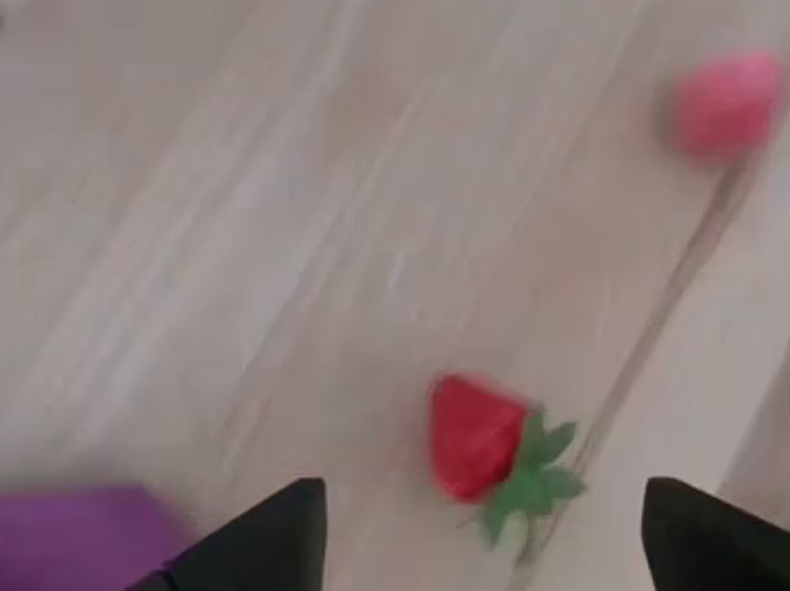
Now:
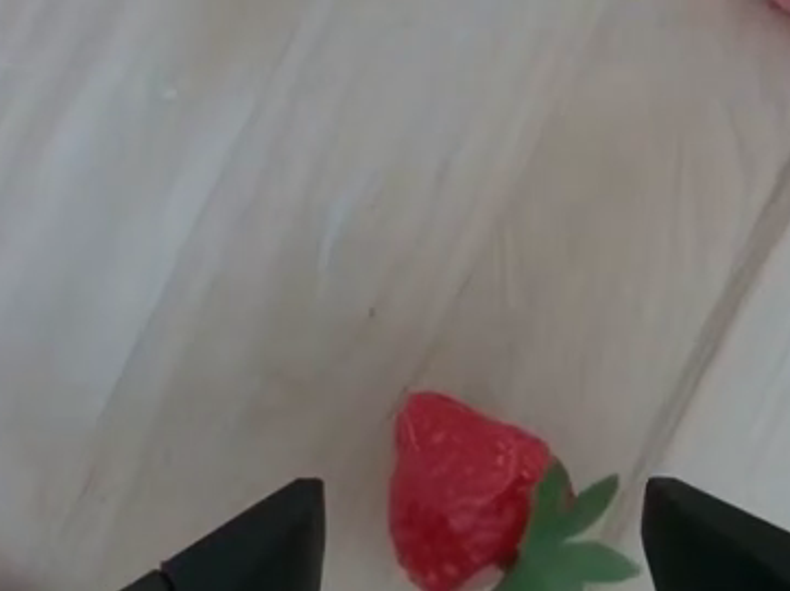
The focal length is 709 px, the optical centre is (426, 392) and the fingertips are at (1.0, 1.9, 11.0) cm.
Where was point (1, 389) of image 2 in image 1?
[177, 357]
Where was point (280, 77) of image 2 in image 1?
[370, 172]
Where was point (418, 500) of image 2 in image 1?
[446, 442]
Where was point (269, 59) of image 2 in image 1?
[365, 159]
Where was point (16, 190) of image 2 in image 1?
[200, 235]
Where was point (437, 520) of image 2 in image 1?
[459, 454]
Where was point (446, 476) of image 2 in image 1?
[463, 429]
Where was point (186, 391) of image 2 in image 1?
[297, 365]
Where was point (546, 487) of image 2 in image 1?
[528, 434]
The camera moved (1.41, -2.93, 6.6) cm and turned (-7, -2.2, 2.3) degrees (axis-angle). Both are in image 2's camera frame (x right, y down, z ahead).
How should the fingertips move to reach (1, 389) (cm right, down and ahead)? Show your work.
Match in image 1: (177, 357)
Lens distortion: small
Corrected for the turn = (177, 357) rotated by (7, 2.2, -2.3) degrees = (201, 280)
Disparity in x = 201 - 1 = 200 px
Pixels from centre = 201 - 426 = -225 px
Depth = (focal length · move right - pixels from centre · move ahead) / disparity = (709 · 1.41 - (-225) · 6.6) / 200 = (999.69 - (-1485)) / 200 = 2484.69 / 200 = 12.4 cm
Right of the camera = (x - centre x) · depth / focal length = (1 - 426) · 12.4 / 709 = -7.4 cm
Down from the camera = (y - centre y) · depth / focal length = (389 - 392) · 12.4 / 709 = -0.1 cm
From the fingertips = (right, down, depth) - fingertips = (-7.4, -0.1, 12.4) - (1.0, 1.9, 11.0) = (-8.4, -2.0, 1.4) cm
If I closed now, would that point be between the fingertips? no
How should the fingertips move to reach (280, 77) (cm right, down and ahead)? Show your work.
Match in image 1: (370, 172)
Lens distortion: small
Corrected for the turn = (370, 172) rotated by (7, 2.2, -2.3) degrees = (384, 76)
Disparity in x = 384 - 280 = 104 px
Pixels from centre = 384 - 426 = -42 px
Depth = (focal length · move right - pixels from centre · move ahead) / disparity = (709 · 1.41 - (-42) · 6.6) / 104 = (999.69 - (-277.2)) / 104 = 1276.89 / 104 = 12.3 cm
Right of the camera = (x - centre x) · depth / focal length = (280 - 426) · 12.3 / 709 = -2.5 cm
Down from the camera = (y - centre y) · depth / focal length = (77 - 392) · 12.3 / 709 = -5.5 cm
From the fingertips = (right, down, depth) - fingertips = (-2.5, -5.5, 12.3) - (1.0, 1.9, 11.0) = (-3.5, -7.4, 1.3) cm
If I closed now, would that point be between the fingertips? no
